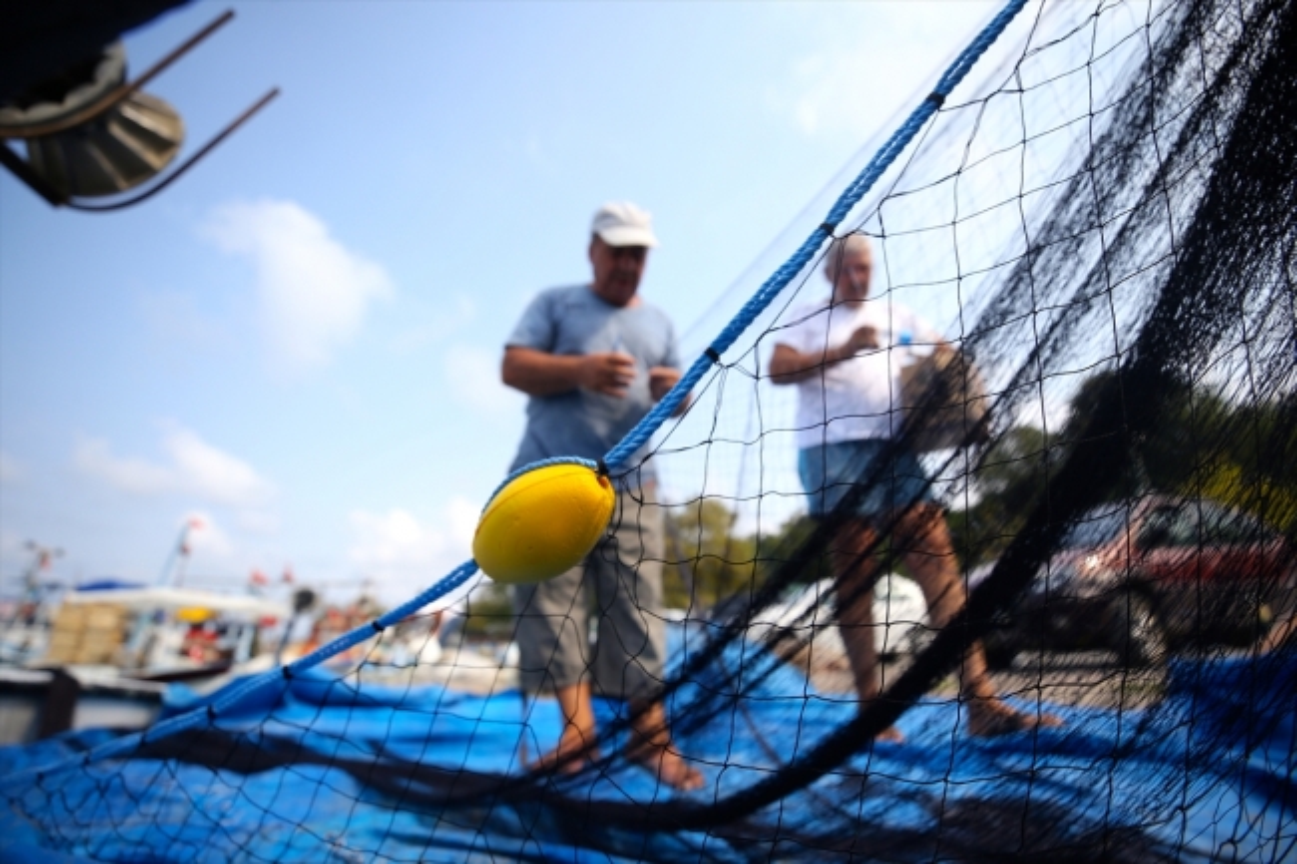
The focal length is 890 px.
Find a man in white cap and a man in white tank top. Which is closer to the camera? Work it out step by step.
Man in white cap: pixel (587, 418), depth ≈ 311.5 cm
Man in white tank top: pixel (863, 453), depth ≈ 260.5 cm
Comparison: 260.5 < 311.5
Closer: man in white tank top
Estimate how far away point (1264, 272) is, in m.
1.682
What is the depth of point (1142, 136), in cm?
191.3
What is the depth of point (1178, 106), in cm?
186.5
